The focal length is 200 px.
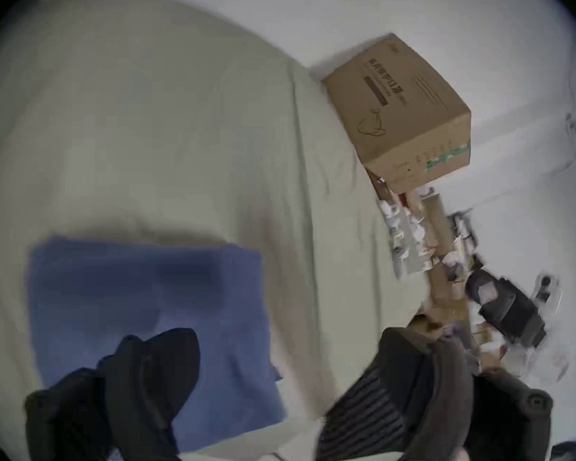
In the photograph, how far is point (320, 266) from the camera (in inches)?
12.66

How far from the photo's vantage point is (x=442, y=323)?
0.978 m

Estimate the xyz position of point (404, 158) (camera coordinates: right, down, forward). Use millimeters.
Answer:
(474, -303, 714)

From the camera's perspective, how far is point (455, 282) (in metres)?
1.296

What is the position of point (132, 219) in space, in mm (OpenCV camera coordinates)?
(-146, -12, 155)

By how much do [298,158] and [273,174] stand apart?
10.3 cm

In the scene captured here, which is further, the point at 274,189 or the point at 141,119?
the point at 274,189

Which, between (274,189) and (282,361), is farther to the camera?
(274,189)

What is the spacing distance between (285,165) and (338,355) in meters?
0.335

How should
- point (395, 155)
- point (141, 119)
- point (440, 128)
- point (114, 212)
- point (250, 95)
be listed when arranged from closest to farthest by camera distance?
point (114, 212) < point (141, 119) < point (250, 95) < point (440, 128) < point (395, 155)

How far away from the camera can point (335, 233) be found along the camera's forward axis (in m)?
0.392

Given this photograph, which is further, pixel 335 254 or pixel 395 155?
pixel 395 155

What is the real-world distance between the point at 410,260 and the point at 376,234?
9.36 inches

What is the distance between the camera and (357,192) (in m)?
0.563

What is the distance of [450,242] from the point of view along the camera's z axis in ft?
4.470

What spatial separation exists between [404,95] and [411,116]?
4.40 inches

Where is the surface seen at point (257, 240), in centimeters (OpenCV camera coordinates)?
(-3.9, 1.2, 25.1)

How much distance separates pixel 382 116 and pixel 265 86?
516 millimetres

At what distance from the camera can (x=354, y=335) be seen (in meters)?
0.322

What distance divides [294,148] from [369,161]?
460mm

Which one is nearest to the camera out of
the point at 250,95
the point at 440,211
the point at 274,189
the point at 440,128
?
the point at 274,189

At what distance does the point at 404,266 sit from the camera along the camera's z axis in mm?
606

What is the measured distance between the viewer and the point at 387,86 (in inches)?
25.93
